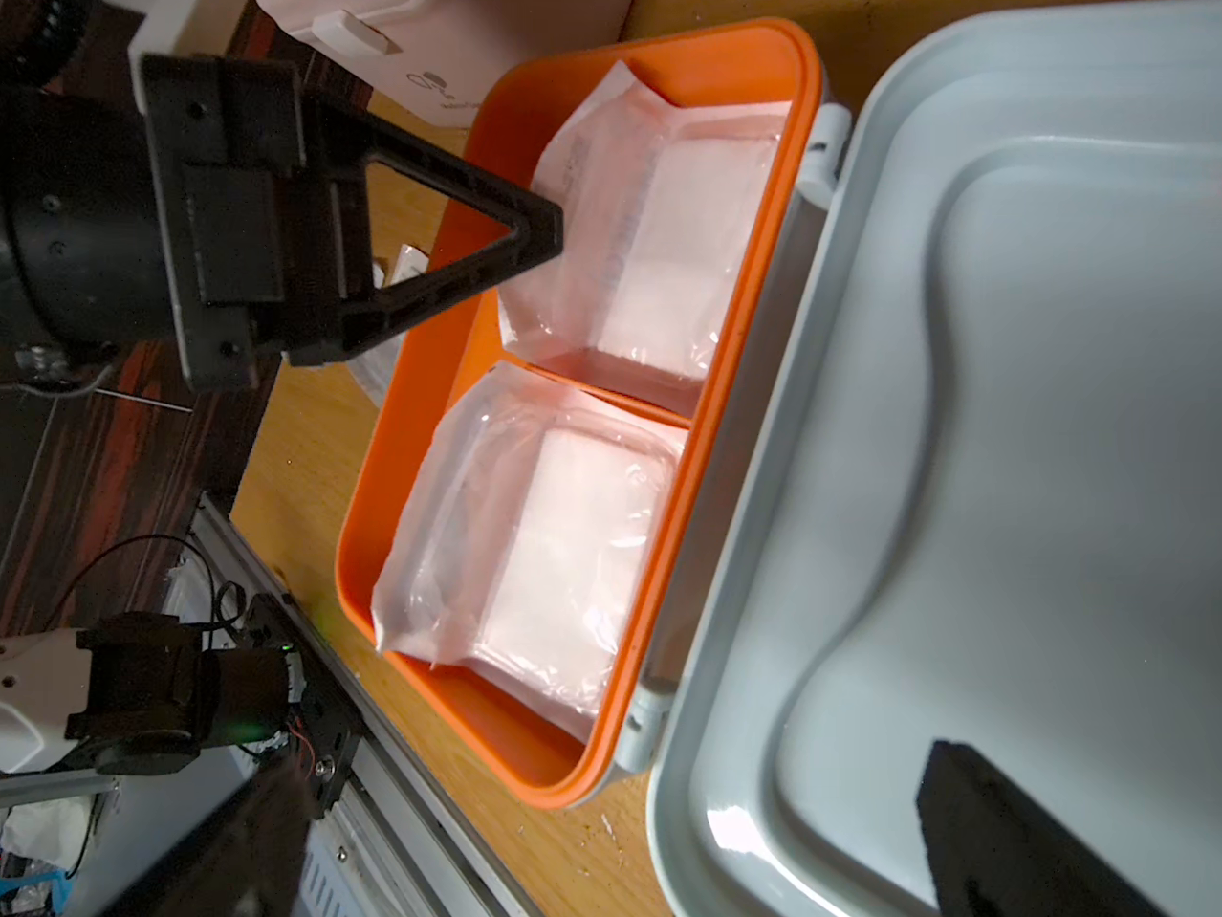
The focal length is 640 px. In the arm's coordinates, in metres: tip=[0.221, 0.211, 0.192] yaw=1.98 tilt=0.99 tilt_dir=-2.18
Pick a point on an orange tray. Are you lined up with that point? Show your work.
Orange tray: pixel (750, 62)
Where the gripper would land, going straight down: (825, 733)
Gap right in the picture ~ 0.004 m
Gap up in the picture ~ 0.174 m
Picture right, in the arm's axes = (cos(yaw), sin(yaw)) = (cos(1.98), sin(1.98)) = (-0.398, 0.917)
Picture up, in the arm's axes = (-sin(yaw), cos(yaw)) = (-0.917, -0.398)
Move = gap right * picture right + gap up * picture up = 0.004 * (-0.398, 0.917) + 0.174 * (-0.917, -0.398) = (-0.161, -0.066) m
New position = tip + move = (0.221, 0.211) + (-0.161, -0.066) = (0.060, 0.145) m
Distance to move = sqrt((-0.161)**2 + (-0.066)**2) = 0.174 m
Lined up (within 0.02 m)? 0.174 >= 0.02, so no
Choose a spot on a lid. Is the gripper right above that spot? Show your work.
Lid: pixel (1120, 536)
Where the gripper would land, going straight down: (825, 733)
Gap right in the picture ~ 0.065 m
Gap up in the picture ~ 0.040 m
Picture right, in the arm's axes = (cos(yaw), sin(yaw)) = (cos(1.98), sin(1.98)) = (-0.398, 0.917)
Picture up, in the arm's axes = (-sin(yaw), cos(yaw)) = (-0.917, -0.398)
Move = gap right * picture right + gap up * picture up = 0.065 * (-0.398, 0.917) + 0.040 * (-0.917, -0.398) = (-0.063, 0.044) m
New position = tip + move = (0.221, 0.211) + (-0.063, 0.044) = (0.158, 0.255) m
Distance to move = sqrt((-0.063)**2 + 0.044**2) = 0.077 m
Lined up (within 0.02 m)? 0.077 >= 0.02, so no
